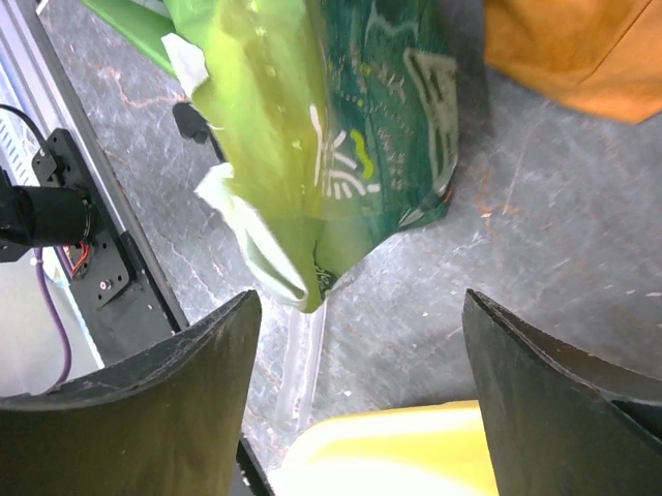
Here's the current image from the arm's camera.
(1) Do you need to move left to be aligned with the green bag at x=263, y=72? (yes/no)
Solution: Yes.
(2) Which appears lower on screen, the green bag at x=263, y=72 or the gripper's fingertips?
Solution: The gripper's fingertips.
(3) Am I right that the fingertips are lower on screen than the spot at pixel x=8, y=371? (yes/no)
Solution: No.
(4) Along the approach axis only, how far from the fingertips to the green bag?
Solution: 4.2 centimeters.
